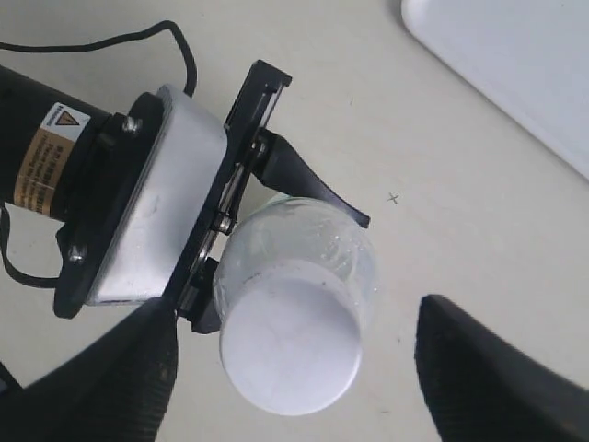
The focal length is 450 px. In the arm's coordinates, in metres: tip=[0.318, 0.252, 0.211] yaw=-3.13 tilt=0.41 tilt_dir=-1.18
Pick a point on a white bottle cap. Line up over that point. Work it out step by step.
White bottle cap: pixel (291, 343)
Spot straight below the gripper: (301, 326)
Error right in the image ≈ -0.003 m
Error up in the image ≈ -0.005 m
Image right, in the arm's axes = (cos(yaw), sin(yaw)) = (cos(-3.13), sin(-3.13)) = (-1.000, -0.012)
Image up, in the arm's axes = (-sin(yaw), cos(yaw)) = (0.012, -1.000)
Move = error right × image right + error up × image up = -0.003 × (-1.000, -0.012) + (-0.005) × (0.012, -1.000) = (0.003, 0.005) m
Goal = tip + move = (0.318, 0.252) + (0.003, 0.005) = (0.321, 0.257) m
Length of the move = √(0.003² + 0.005²) = 0.006 m
Lined up before moving (within 0.02 m)? 0.006 < 0.02, so yes
